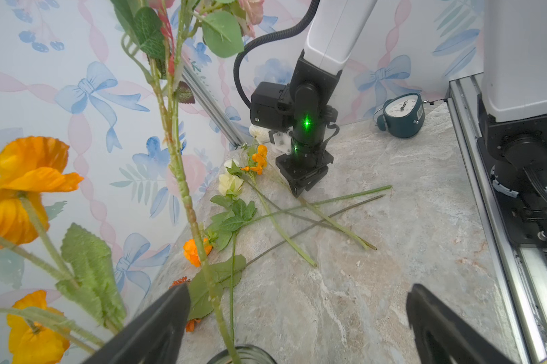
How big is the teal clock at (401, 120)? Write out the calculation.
Actual span ~ 9.3 cm
Opposite edges: (394, 98), (407, 137)
Apparent span = sqrt((407 - 394)**2 + (137 - 98)**2) = 41 px
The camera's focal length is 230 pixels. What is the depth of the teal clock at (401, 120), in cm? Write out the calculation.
Depth = focal length * actual span / apparent span = 230 * 9.3 / 41 = 52.2 cm
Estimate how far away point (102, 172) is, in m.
0.538
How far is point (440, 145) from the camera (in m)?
0.462
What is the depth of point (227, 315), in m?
0.427
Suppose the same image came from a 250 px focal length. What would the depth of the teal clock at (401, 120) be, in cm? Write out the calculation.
Depth = focal length * actual span / apparent span = 250 * 9.3 / 41 = 56.7 cm
